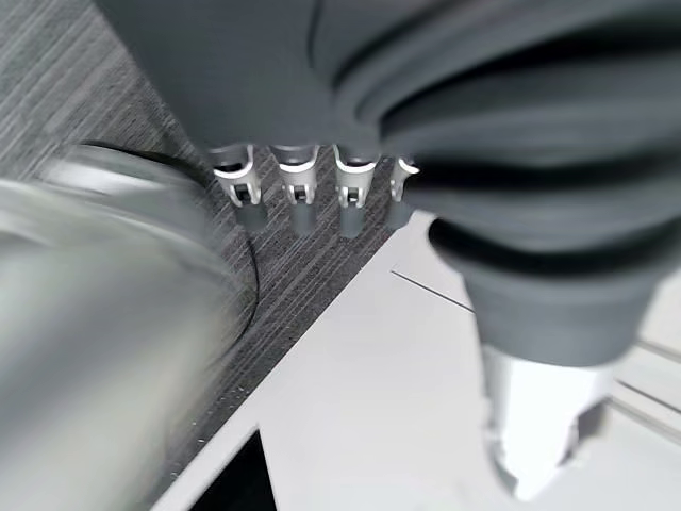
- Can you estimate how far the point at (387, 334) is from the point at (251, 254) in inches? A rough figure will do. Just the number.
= 13
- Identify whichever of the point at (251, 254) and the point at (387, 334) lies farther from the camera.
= point at (251, 254)
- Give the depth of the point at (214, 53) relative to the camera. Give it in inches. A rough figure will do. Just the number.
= 3
